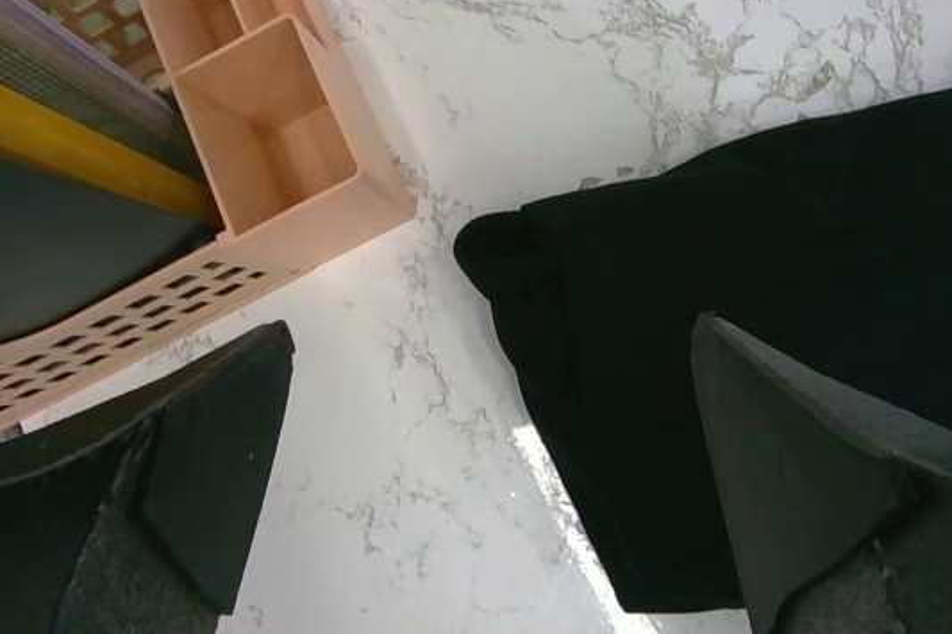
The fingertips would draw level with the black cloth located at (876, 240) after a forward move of 118 millimetres.
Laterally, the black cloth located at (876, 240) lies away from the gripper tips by 169 millimetres to the right.
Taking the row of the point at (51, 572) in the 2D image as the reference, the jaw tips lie above it.
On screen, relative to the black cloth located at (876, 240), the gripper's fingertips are lower.
